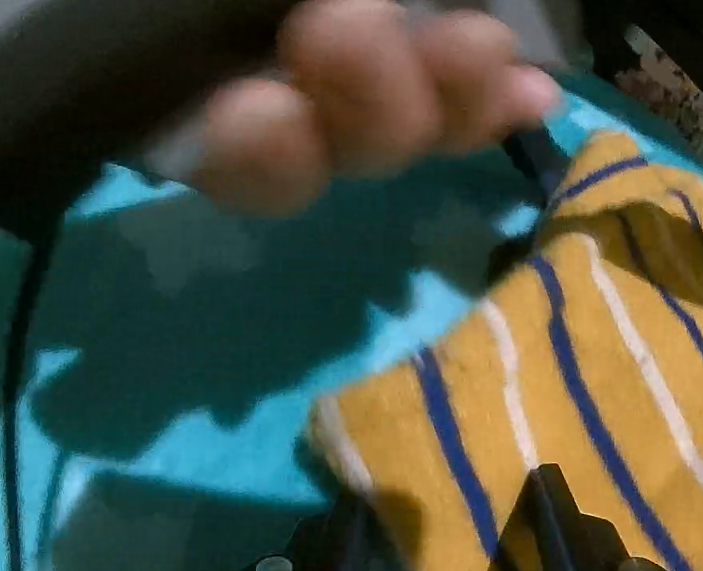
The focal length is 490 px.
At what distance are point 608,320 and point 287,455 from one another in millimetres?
98

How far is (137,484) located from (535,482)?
98mm

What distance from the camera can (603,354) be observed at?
0.402 feet

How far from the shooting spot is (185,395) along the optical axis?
0.412ft

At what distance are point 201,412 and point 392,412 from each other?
0.052 m

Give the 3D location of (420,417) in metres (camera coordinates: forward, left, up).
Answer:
(0.111, -0.016, -0.031)

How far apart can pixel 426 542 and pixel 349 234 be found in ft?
0.343

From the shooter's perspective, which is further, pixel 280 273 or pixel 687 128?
pixel 687 128

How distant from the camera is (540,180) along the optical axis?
179mm

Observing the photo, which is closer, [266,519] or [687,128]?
[266,519]

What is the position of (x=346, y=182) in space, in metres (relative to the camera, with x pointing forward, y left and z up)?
(0.186, 0.003, 0.039)

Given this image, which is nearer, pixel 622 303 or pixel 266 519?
pixel 266 519

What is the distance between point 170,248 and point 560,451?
0.133 m

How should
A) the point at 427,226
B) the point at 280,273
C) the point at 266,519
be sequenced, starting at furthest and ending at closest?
the point at 427,226 → the point at 280,273 → the point at 266,519

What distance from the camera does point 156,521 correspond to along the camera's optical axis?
10.4cm

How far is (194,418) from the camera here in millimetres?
122

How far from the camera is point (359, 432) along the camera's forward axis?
109 mm

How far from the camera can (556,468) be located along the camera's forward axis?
100 mm

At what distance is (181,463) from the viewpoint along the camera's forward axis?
11.4cm

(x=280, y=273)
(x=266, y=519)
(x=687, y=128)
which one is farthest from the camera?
(x=687, y=128)

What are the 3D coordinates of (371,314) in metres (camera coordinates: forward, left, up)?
(0.149, -0.006, -0.009)

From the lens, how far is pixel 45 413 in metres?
0.116

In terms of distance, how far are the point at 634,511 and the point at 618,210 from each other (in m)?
0.104
